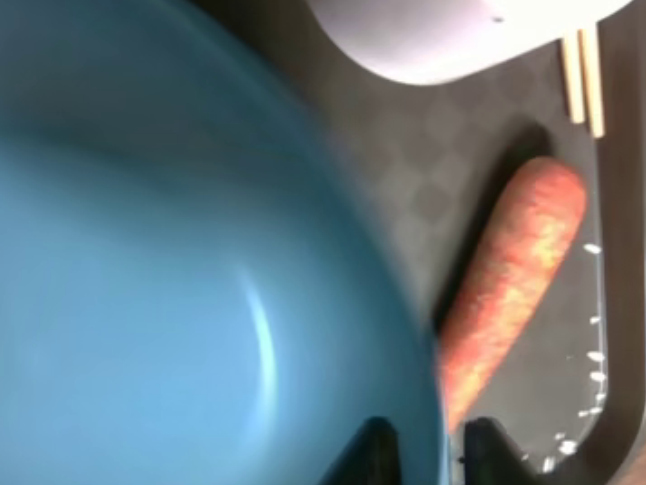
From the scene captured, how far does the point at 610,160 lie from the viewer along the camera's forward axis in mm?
196

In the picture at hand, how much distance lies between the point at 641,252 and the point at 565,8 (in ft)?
0.425

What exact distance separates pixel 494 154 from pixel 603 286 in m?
0.071

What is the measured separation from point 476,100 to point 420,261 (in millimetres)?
56

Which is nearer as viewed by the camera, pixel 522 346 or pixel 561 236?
pixel 561 236

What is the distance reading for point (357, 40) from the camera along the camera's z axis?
0.163 metres

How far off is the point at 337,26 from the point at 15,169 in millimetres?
90

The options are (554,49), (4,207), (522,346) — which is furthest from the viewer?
(522,346)

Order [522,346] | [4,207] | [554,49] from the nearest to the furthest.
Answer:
[4,207] → [554,49] → [522,346]

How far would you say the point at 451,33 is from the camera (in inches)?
5.07

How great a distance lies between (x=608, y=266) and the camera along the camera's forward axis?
208 mm

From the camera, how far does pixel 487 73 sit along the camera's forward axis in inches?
7.29

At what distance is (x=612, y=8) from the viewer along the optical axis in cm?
10.5

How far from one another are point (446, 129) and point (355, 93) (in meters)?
0.032

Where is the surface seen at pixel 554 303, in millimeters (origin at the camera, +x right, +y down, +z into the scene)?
(87, 23, 210)

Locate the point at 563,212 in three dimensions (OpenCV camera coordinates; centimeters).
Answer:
(7.5, -0.9, 17.4)

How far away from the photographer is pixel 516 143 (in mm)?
193

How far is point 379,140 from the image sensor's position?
0.605ft

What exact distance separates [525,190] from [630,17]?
7.3cm

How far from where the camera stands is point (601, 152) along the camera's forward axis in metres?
0.196

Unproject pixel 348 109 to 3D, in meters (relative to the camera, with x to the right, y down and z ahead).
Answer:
(0.008, -0.041, 0.181)

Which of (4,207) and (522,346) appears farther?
(522,346)
